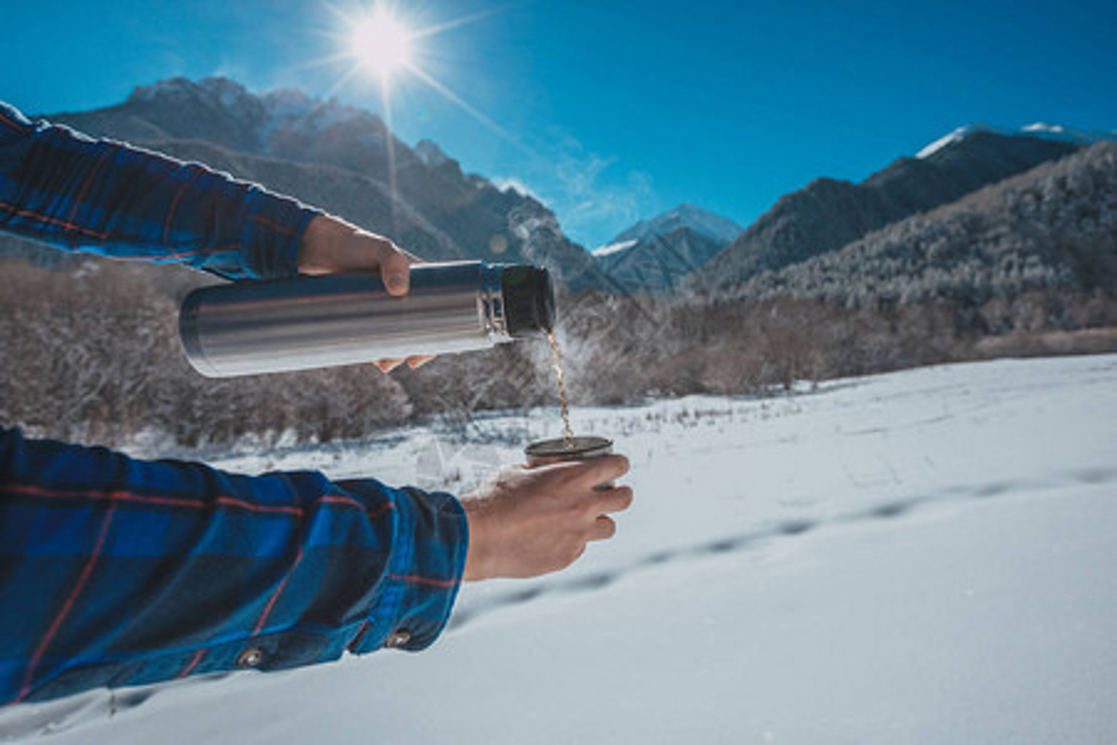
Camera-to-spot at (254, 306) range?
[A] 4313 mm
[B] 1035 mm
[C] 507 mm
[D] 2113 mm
C
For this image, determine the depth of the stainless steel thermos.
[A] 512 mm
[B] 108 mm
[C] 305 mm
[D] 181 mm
A
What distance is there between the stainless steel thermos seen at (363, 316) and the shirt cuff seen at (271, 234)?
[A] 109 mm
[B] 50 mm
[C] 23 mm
A
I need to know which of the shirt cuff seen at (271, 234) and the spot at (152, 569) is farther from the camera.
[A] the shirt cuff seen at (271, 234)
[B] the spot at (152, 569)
A
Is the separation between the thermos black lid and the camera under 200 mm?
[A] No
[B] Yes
A
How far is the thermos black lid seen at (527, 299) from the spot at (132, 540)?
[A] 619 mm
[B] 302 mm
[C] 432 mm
B
